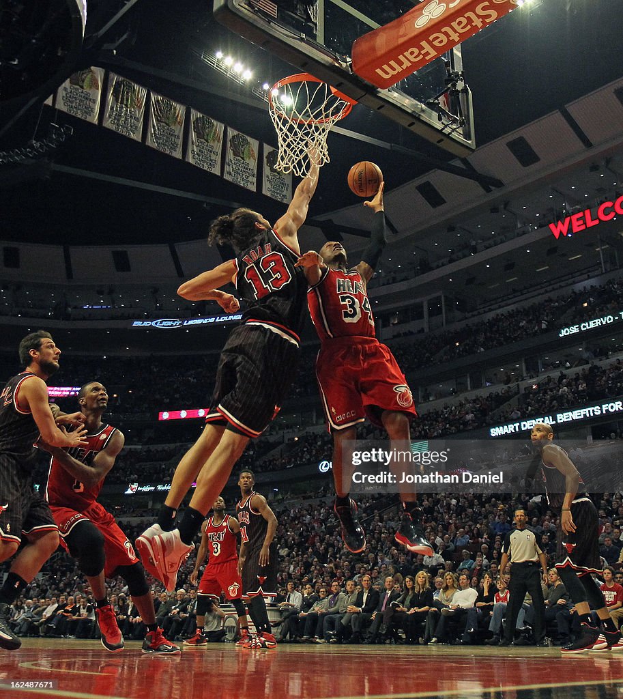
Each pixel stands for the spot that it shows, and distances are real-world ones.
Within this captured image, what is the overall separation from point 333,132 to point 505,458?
13850 mm

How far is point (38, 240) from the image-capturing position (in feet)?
118

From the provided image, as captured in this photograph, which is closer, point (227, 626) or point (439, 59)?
point (439, 59)

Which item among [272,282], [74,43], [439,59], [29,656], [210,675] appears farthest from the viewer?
[74,43]

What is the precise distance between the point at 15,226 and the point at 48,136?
1355 centimetres

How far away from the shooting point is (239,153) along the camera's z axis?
21.2m

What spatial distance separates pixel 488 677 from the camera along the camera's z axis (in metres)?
3.44

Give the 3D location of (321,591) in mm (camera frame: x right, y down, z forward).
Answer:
(204, 5171, 14109)

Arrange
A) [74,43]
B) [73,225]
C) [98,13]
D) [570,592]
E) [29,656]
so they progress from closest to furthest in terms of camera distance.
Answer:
[29,656] → [570,592] → [74,43] → [98,13] → [73,225]

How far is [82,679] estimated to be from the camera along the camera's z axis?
10.5 ft

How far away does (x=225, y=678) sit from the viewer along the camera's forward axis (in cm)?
342

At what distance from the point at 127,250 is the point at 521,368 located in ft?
72.7

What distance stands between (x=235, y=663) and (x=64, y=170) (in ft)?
78.7

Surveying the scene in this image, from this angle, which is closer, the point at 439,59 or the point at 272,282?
the point at 272,282

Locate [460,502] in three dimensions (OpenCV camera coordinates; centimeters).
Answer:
(498, 511, 2200)

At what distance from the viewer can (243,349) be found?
4266 millimetres

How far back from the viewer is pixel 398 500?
25.6m

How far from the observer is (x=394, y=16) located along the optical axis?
835 centimetres

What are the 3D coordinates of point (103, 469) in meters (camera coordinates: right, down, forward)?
(-1.83, 1.06, 5.80)

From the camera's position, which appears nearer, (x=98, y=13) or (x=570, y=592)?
(x=570, y=592)

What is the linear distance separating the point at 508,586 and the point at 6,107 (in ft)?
64.4

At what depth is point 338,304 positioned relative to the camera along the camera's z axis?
17.6 ft

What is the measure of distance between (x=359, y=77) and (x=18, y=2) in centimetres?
944
